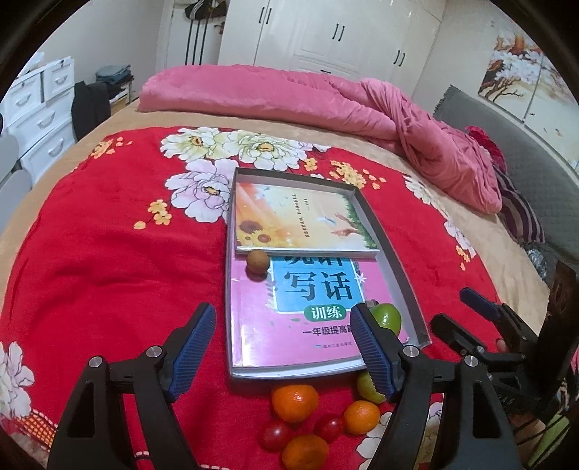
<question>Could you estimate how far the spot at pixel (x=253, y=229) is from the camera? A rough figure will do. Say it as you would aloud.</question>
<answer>Twenty-eight centimetres.</answer>
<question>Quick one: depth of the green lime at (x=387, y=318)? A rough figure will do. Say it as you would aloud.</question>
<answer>Twenty-one centimetres.</answer>
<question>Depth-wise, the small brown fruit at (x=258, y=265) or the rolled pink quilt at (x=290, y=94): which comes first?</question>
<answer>The small brown fruit.</answer>
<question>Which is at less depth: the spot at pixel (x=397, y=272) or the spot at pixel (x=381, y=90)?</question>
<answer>The spot at pixel (x=397, y=272).</answer>
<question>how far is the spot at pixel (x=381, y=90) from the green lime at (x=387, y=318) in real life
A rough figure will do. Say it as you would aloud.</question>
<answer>Ninety-seven centimetres.</answer>
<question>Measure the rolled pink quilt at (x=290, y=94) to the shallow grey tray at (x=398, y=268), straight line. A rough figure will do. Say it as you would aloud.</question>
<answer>Sixty-three centimetres.</answer>
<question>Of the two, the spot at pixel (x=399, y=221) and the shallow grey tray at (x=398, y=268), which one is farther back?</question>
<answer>The spot at pixel (x=399, y=221).</answer>
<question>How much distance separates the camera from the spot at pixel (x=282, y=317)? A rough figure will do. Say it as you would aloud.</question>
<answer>Twenty-two centimetres.</answer>
